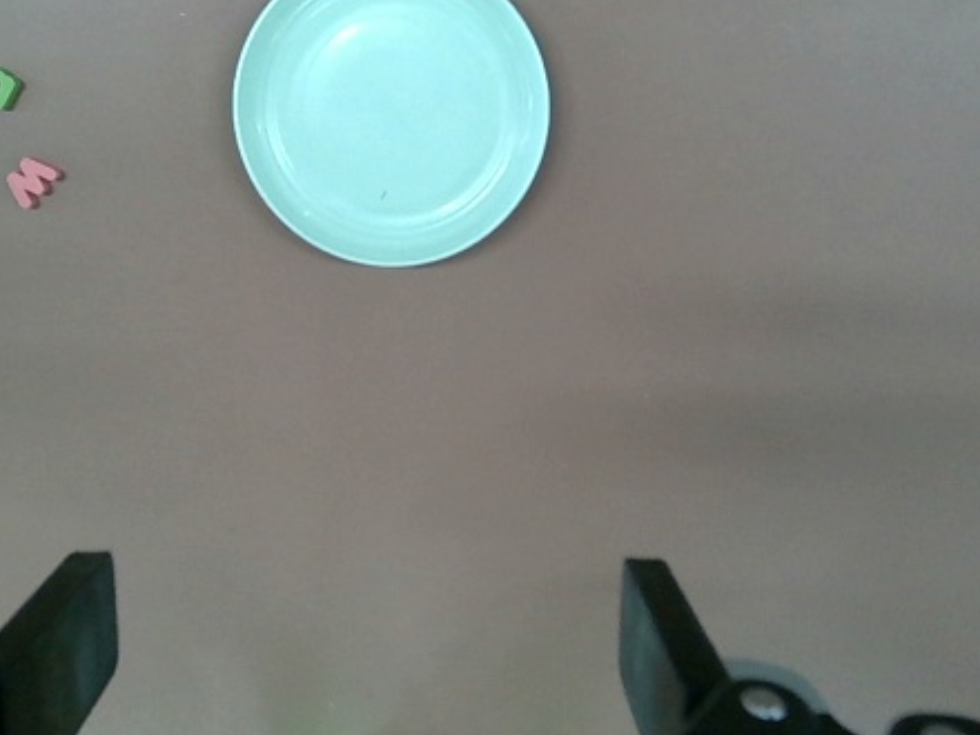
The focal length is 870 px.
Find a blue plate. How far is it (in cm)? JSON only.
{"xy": [390, 81], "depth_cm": 55.7}
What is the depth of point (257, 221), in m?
0.586
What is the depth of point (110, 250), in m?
0.595
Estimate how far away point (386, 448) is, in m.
0.617
